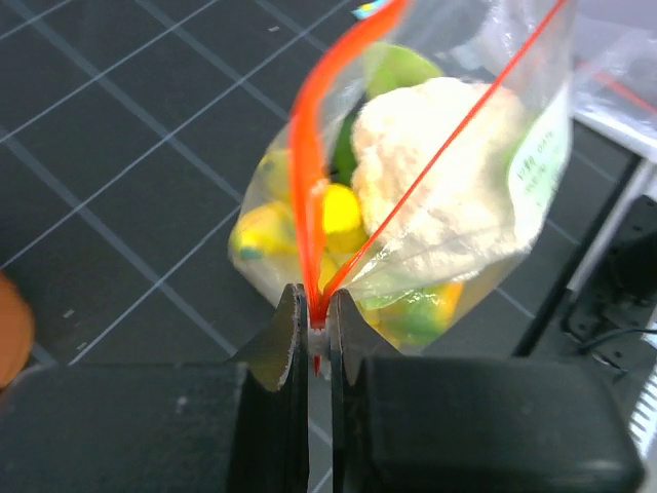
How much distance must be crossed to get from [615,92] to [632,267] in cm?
24.5

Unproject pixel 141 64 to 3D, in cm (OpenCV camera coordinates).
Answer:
(-20.5, -20.1, 43.6)

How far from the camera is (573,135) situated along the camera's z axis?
0.481 m

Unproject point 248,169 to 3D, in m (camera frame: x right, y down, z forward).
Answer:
(-0.082, -0.080, 0.408)

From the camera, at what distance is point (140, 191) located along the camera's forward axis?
1.264 ft

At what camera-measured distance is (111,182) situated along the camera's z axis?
385 mm

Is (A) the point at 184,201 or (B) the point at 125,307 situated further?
(A) the point at 184,201

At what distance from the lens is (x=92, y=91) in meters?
0.416

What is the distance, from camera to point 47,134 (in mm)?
394

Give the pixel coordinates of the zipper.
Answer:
(300, 154)

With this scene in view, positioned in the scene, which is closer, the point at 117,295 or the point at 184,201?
the point at 117,295

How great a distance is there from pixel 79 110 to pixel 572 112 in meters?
0.557

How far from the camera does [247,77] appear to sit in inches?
17.61

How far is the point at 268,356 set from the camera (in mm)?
84

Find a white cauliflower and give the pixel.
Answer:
[441,175]

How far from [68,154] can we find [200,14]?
0.740ft

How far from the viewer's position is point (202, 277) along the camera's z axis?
36.5cm

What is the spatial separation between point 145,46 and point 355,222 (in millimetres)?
424

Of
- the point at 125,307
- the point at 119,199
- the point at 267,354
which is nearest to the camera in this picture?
the point at 267,354
